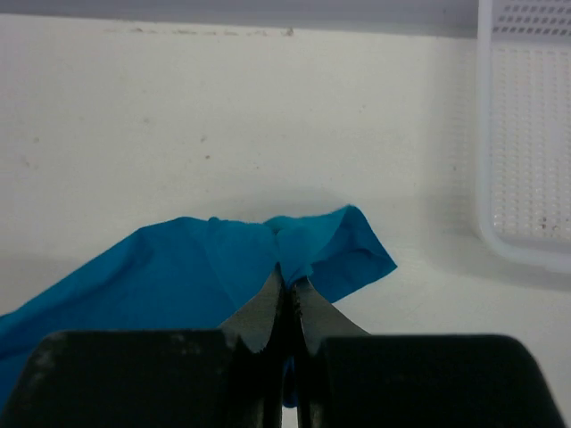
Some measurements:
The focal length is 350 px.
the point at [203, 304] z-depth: 33.1 centimeters
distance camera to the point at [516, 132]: 44.4 centimeters
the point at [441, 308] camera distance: 41.1 centimeters
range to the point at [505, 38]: 46.3 centimeters
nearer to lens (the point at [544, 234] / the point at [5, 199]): The point at [544, 234]
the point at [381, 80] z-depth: 47.5 centimeters
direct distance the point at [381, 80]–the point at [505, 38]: 17.2 centimeters
